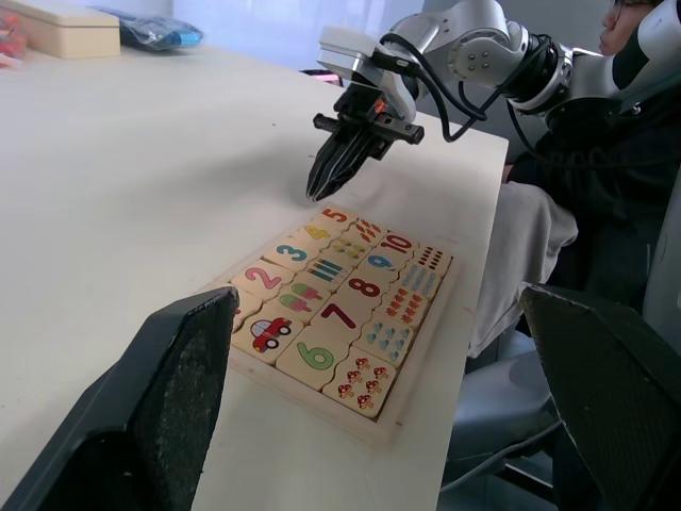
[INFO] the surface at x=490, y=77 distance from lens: 0.38 m
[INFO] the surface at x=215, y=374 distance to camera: 0.09 m
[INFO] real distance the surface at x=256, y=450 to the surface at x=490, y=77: 0.37 m
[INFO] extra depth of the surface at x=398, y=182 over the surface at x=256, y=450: 0.29 m
